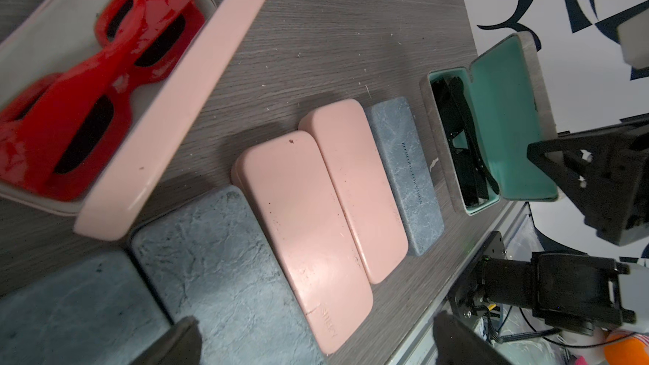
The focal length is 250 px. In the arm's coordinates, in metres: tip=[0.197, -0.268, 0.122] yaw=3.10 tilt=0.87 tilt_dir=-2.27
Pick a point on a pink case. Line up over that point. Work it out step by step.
Pink case: pixel (279, 172)
Spot straight below the gripper: (243, 296)
Gap right in the image ≈ 0.023 m
Gap up in the image ≈ 0.078 m
Image right, in the arm's axes = (cos(yaw), sin(yaw)) = (cos(3.10), sin(3.10)) = (-0.999, 0.042)
Image up, in the arm's axes = (-sin(yaw), cos(yaw)) = (-0.042, -0.999)
Move = gap right × image right + gap up × image up = 0.023 × (-0.999, 0.042) + 0.078 × (-0.042, -0.999) = (-0.026, -0.077) m
New position = tip + move = (0.197, -0.268) + (-0.026, -0.077) = (0.171, -0.345) m
Distance to move = √((-0.026)² + (-0.077)²) = 0.081 m
Lined up already (within 0.02 m)? 0.081 ≥ 0.02, so no
